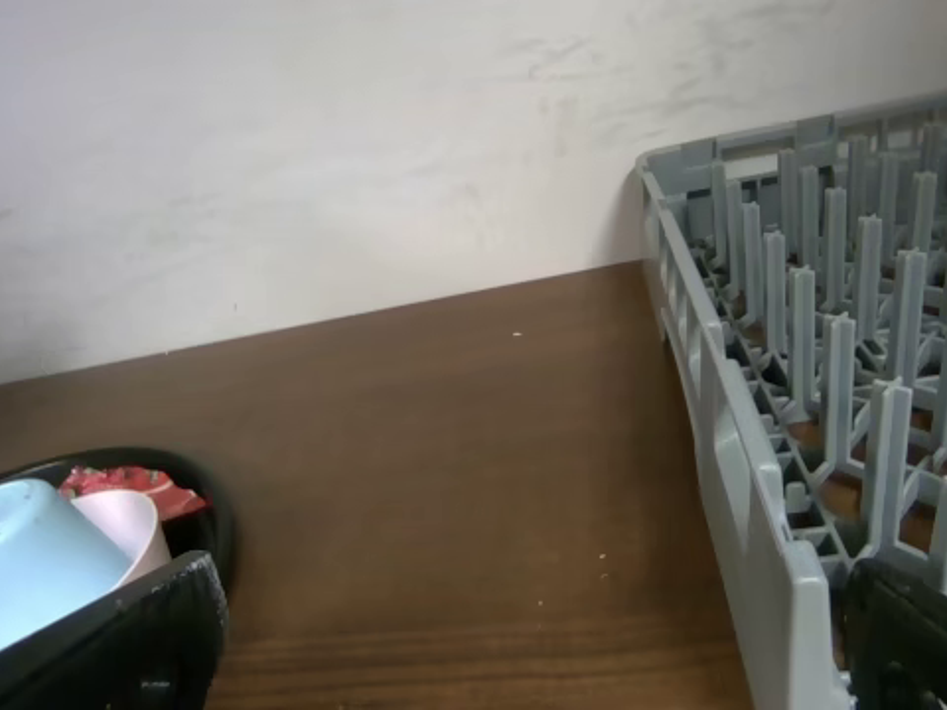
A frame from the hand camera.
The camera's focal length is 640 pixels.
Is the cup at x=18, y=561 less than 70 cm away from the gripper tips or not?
Yes.
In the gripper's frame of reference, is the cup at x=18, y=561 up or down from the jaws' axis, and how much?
Down: 14.0 cm.
